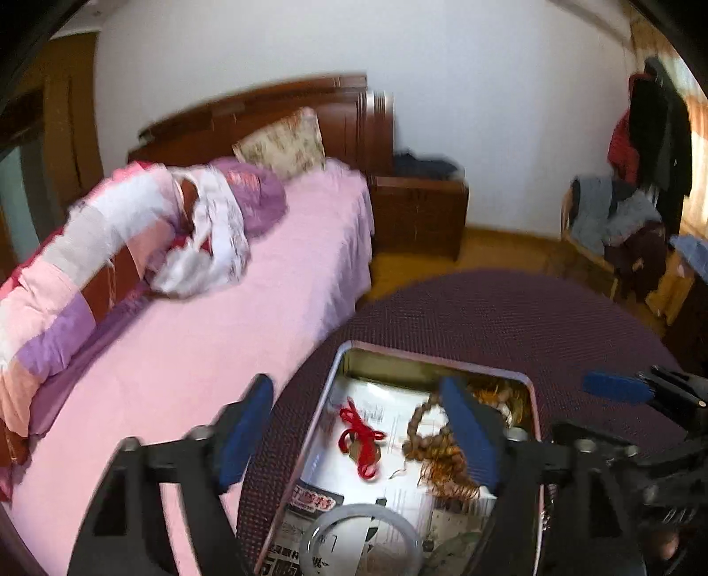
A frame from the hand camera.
Q: From where this photo was taken, how far away is the table @ [509, 319]?
A. 289 millimetres
B. 191 millimetres
A: A
Q: how far away is the spot at [277, 512] from the camera in this shot
A. 119 millimetres
B. 194 millimetres
A: A
Q: How far back from the spot at [528, 324] is the spot at [280, 346] along the optical axis?
A. 92 millimetres
B. 22 millimetres
C. 45 millimetres
D. 186 millimetres
A: D
Q: I want to know how far the spot at [332, 108] is from the camera.
A. 2642 millimetres
B. 1209 millimetres
A: B
Q: Estimate depth: the spot at [150, 219].
A. 718 millimetres
B. 489 millimetres
A: B
